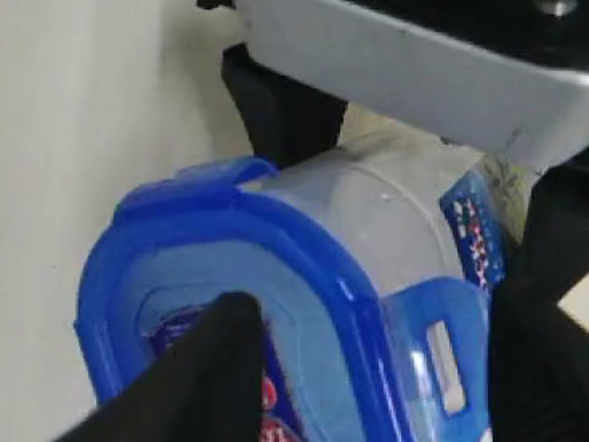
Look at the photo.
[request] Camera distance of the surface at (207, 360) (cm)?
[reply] The surface at (207, 360) sits about 9.3 cm away.
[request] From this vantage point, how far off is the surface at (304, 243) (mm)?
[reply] 139 mm or so.
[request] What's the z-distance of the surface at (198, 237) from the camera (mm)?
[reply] It's roughly 148 mm from the lens.
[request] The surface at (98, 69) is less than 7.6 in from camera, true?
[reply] No
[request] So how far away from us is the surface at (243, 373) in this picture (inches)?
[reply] About 4.1 in from the camera.
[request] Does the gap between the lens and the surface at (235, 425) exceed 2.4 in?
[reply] Yes
